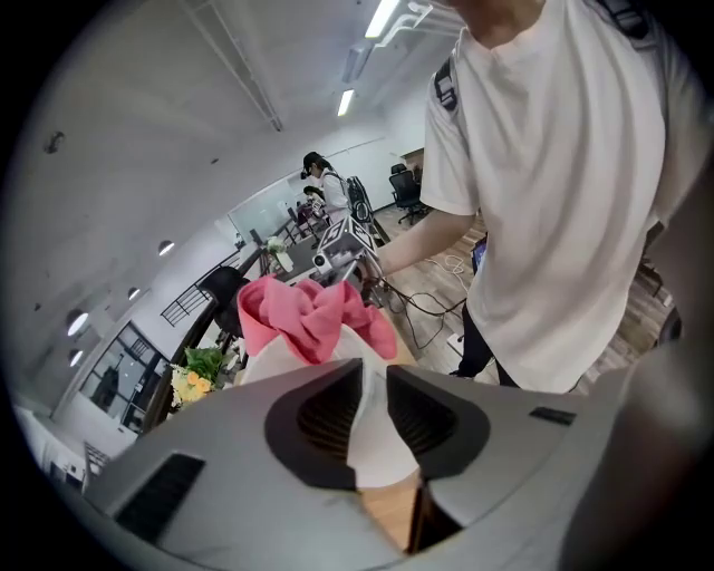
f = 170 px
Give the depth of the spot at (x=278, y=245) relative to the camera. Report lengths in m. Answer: 1.35
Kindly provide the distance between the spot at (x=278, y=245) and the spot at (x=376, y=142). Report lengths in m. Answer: 4.54
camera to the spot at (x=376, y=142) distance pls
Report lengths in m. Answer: 3.94
